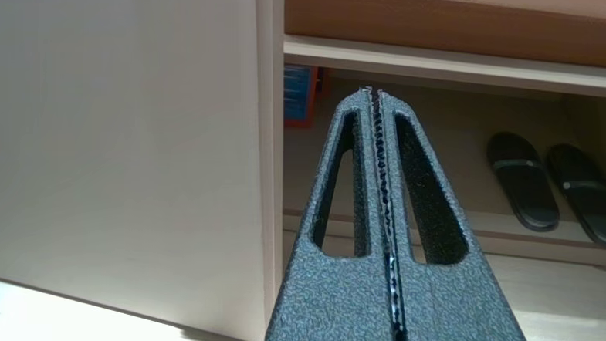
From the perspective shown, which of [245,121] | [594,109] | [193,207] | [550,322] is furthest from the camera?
[594,109]

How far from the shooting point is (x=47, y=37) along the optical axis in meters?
0.537

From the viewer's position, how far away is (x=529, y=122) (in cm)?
119.1

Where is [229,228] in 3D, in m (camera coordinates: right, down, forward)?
(-0.098, 0.076, 0.675)

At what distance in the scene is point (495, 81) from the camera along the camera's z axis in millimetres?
742

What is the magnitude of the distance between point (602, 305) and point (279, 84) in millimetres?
796

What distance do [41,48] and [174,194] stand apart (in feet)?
0.756

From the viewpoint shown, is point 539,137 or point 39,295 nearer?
point 39,295

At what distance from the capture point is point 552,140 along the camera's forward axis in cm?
114.5

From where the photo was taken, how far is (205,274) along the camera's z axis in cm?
75.7

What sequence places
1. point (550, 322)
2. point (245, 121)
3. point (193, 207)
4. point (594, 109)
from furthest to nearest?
point (594, 109)
point (550, 322)
point (193, 207)
point (245, 121)

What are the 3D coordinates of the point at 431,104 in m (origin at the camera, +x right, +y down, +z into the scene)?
(0.323, -0.168, 1.232)

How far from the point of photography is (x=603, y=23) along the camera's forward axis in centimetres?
71.3

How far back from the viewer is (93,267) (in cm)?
82.6

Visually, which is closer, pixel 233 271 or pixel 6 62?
pixel 6 62

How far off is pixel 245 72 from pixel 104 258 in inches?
17.97

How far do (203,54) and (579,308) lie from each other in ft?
2.773

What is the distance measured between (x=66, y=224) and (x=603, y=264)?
0.983m

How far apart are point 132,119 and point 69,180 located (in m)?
0.176

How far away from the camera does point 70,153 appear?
65.4 centimetres

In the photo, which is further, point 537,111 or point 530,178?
point 537,111

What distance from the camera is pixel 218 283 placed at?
0.765 meters

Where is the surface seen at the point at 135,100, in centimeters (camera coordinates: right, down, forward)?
(-19.0, -8.0, 56.4)
